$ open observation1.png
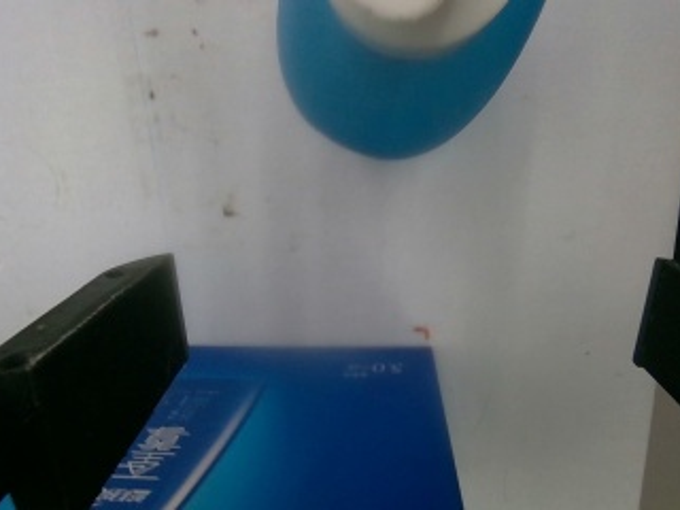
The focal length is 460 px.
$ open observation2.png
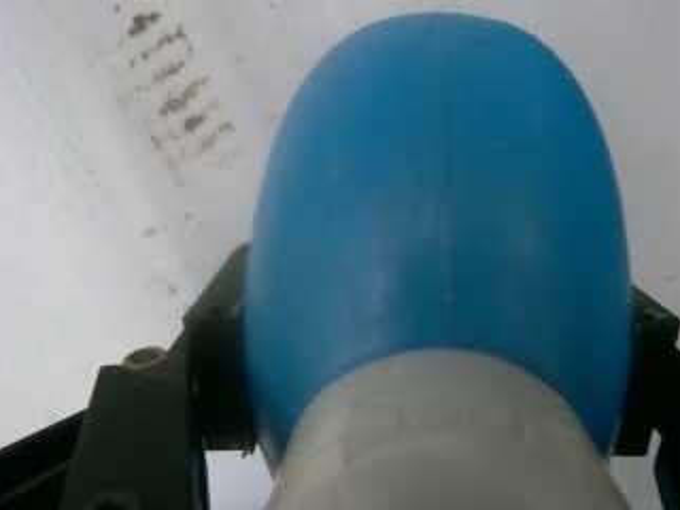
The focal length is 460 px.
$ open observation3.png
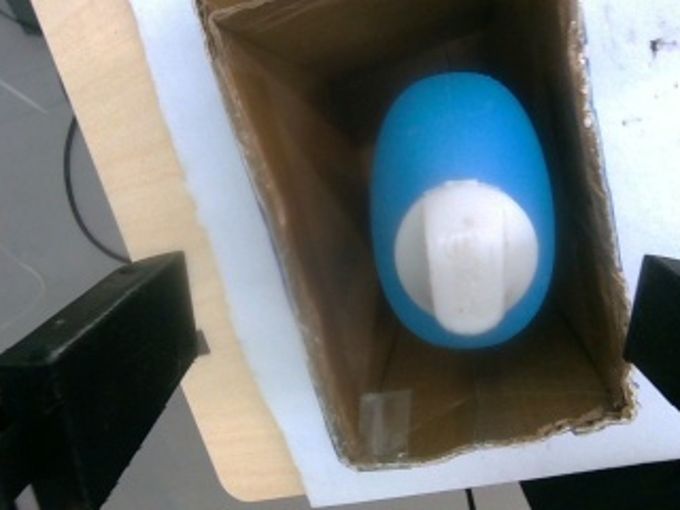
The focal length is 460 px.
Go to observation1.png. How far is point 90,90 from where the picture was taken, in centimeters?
approximately 26.3 centimetres
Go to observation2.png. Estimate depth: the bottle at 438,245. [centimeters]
approximately 6.6 centimetres
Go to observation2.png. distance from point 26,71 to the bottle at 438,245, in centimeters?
approximately 23.4 centimetres
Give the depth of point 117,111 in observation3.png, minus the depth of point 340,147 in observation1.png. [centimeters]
9.7 centimetres
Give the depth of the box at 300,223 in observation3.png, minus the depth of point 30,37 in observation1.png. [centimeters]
-9.6 centimetres
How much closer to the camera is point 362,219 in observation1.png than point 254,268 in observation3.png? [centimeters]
7.6 centimetres
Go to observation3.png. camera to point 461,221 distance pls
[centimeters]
approximately 10.0 centimetres
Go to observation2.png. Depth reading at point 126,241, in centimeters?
approximately 24.0 centimetres
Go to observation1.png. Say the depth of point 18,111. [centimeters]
approximately 27.1 centimetres
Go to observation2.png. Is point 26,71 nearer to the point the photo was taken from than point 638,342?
no
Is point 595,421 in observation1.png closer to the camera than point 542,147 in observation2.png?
no
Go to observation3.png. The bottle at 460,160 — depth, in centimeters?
approximately 12.1 centimetres
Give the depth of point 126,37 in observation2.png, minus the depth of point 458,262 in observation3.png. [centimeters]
10.7 centimetres
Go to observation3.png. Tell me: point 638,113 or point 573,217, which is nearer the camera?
point 573,217
